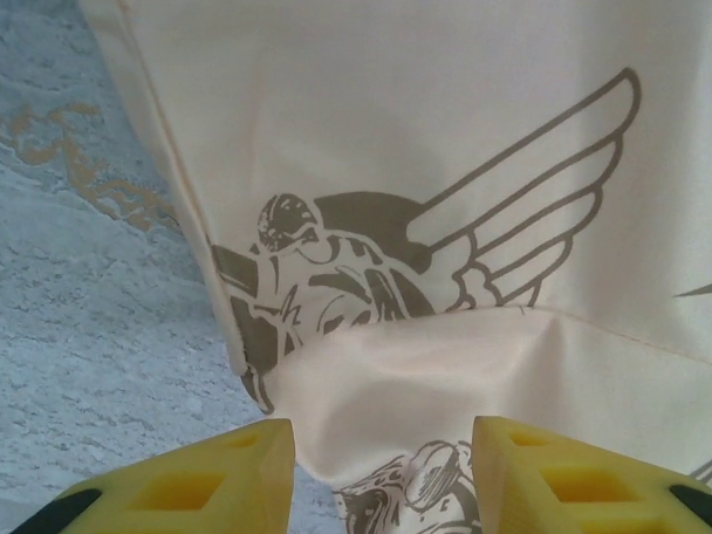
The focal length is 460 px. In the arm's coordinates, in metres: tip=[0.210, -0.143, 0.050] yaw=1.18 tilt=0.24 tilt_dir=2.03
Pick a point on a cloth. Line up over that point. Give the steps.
Cloth: pixel (458, 204)
Where the gripper would land: (364, 376)
Gap right in the picture ≈ 0.026 m
Gap up in the picture ≈ 0.043 m
Picture right, in the arm's axes = (cos(yaw), sin(yaw)) = (cos(1.18), sin(1.18)) = (0.381, 0.925)
Picture up, in the arm's axes = (-sin(yaw), cos(yaw)) = (-0.925, 0.381)
Move = gap right × picture right + gap up × picture up = 0.026 × (0.381, 0.925) + 0.043 × (-0.925, 0.381) = (-0.030, 0.040) m
Target = tip + move = (0.210, -0.143) + (-0.030, 0.040) = (0.180, -0.103) m
Length of the move = √((-0.030)² + 0.040²) = 0.050 m
Lined up before moving (within 0.02 m)? 0.050 ≥ 0.02, so no
